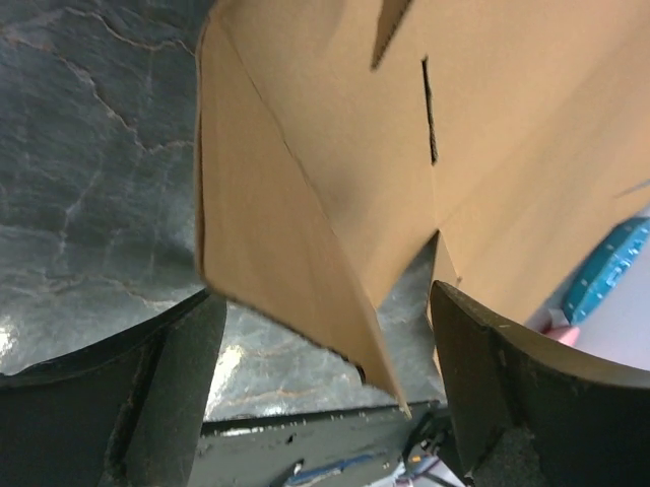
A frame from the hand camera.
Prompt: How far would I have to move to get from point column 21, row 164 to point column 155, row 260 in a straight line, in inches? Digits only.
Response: 1.9

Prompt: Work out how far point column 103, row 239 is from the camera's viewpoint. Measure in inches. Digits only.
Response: 4.7

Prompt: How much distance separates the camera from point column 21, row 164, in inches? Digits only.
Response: 3.8

